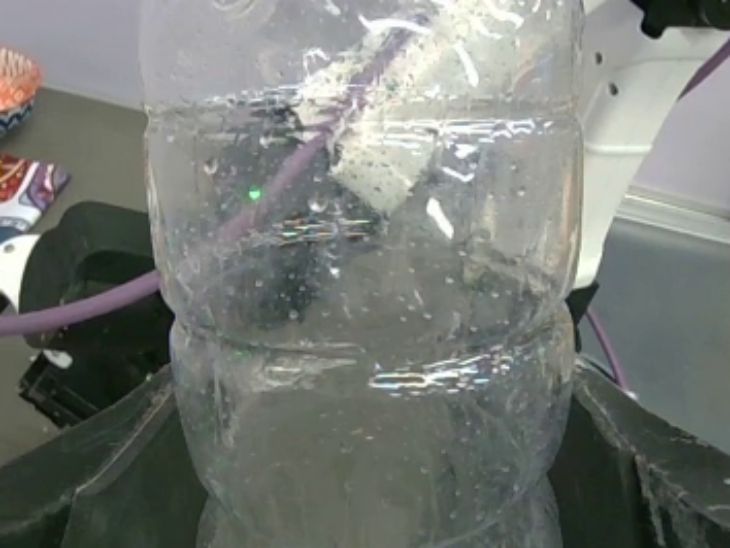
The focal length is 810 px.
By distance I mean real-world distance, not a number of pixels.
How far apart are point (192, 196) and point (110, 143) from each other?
29.82 inches

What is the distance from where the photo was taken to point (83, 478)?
0.284 feet

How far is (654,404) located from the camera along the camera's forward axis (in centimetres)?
66.7

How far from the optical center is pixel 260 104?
8.5 cm

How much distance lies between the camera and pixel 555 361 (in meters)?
0.106

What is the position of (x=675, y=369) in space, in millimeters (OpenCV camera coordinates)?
(271, 83, 699)

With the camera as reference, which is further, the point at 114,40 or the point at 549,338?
the point at 114,40

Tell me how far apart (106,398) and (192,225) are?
38.9 cm

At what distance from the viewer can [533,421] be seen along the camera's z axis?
0.328 ft

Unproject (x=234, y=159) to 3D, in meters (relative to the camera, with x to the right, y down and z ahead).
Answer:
(-0.014, -0.012, 0.086)

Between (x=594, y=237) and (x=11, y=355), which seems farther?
(x=11, y=355)

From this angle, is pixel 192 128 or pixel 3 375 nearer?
pixel 192 128

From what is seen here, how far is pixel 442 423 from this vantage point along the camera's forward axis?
0.093 metres

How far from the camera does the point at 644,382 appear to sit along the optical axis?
68.2 cm

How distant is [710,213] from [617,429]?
83.2 centimetres

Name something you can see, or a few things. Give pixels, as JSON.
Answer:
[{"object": "clear bottle", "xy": [366, 279]}]

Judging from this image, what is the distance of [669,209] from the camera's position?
2.780 feet

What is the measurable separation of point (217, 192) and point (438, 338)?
1.15 inches
